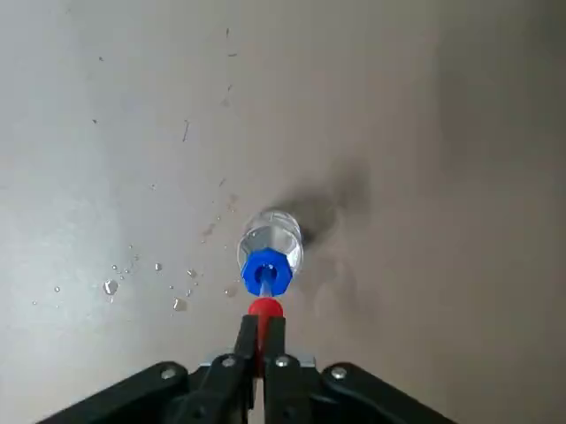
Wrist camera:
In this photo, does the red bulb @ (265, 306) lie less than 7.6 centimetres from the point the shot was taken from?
No
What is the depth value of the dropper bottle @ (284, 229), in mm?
Around 293 millimetres.
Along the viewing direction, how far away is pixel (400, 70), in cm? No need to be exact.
I'd estimate 31 centimetres.
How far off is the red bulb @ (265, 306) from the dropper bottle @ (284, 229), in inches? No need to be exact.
Roughly 5 inches in a straight line.
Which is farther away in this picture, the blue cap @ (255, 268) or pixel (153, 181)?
Pixel (153, 181), by depth.
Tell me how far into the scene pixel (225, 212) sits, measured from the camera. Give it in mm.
Estimated at 339 millimetres.
